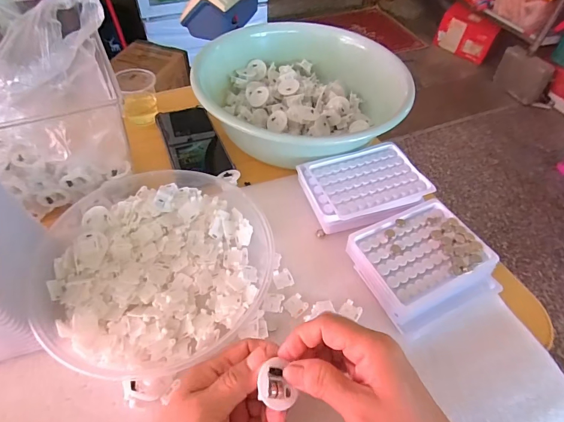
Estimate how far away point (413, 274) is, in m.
0.364
